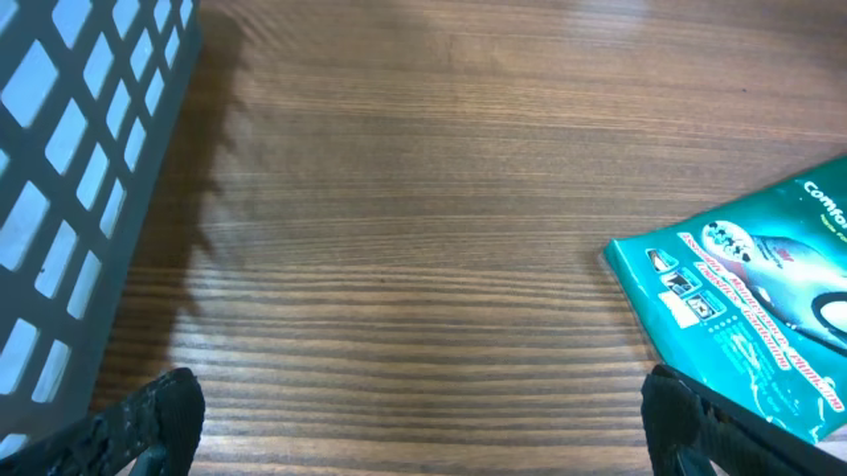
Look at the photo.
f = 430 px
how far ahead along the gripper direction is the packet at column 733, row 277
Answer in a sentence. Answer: Along the gripper's pointing direction, the packet at column 733, row 277 lies ahead of the fingertips by 14.8 cm.
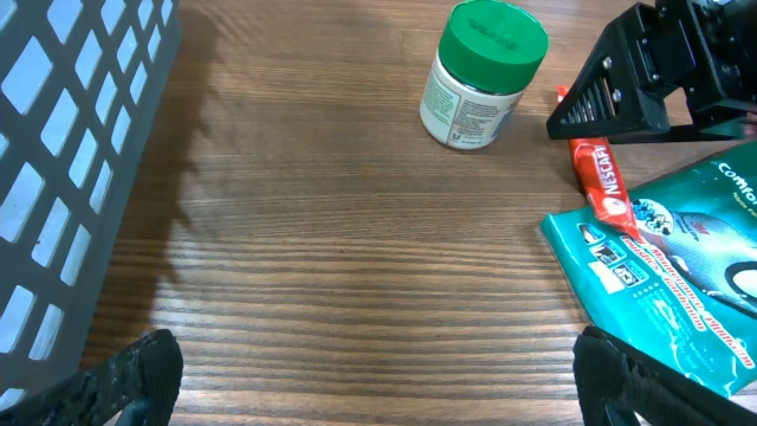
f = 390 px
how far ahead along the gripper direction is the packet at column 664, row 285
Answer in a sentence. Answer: Along the gripper's pointing direction, the packet at column 664, row 285 lies ahead of the fingertips by 12.4 cm.
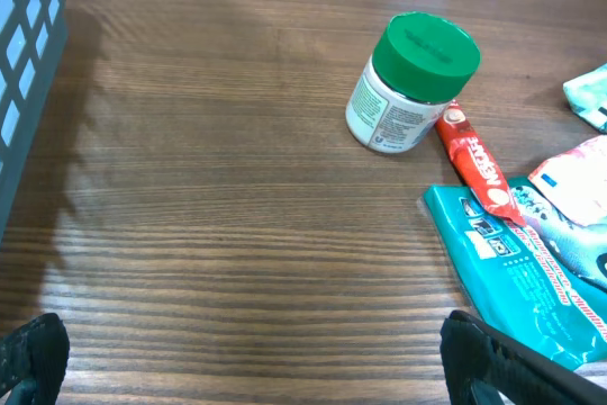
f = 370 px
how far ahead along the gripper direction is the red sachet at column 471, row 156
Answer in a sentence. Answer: Along the gripper's pointing direction, the red sachet at column 471, row 156 lies ahead of the fingertips by 20.4 cm.
